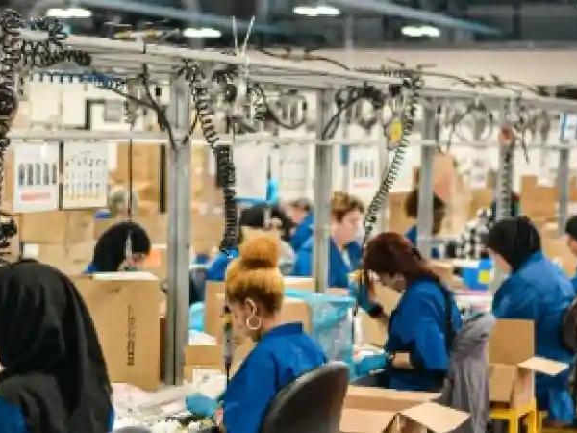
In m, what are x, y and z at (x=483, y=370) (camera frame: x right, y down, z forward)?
(0.71, 0.56, 4.53)

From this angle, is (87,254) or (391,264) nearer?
(391,264)

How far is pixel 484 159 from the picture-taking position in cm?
1019

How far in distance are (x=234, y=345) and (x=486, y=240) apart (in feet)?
6.87

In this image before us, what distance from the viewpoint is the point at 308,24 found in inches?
466

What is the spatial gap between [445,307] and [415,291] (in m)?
0.14

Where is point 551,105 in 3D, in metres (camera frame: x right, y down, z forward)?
(1.50, -0.63, 7.11)

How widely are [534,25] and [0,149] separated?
9550 millimetres

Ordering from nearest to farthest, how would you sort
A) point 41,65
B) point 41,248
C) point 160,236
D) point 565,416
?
point 41,65 → point 565,416 → point 41,248 → point 160,236

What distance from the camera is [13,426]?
8.44 feet

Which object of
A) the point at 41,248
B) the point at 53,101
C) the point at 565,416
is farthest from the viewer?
the point at 53,101

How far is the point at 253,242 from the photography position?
146 inches

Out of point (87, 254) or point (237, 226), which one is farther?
point (87, 254)

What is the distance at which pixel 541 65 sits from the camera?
1197 cm

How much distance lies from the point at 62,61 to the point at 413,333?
1.79m

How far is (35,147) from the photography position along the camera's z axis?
143 inches

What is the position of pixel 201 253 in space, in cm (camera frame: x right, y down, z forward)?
(-59, 25, 839)

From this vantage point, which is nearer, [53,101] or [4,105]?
[4,105]

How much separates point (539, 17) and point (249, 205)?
189 inches

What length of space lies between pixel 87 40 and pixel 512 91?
3700 millimetres

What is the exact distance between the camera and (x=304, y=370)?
3.40 meters

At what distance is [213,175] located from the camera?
8.29m

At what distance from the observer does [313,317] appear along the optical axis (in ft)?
14.9
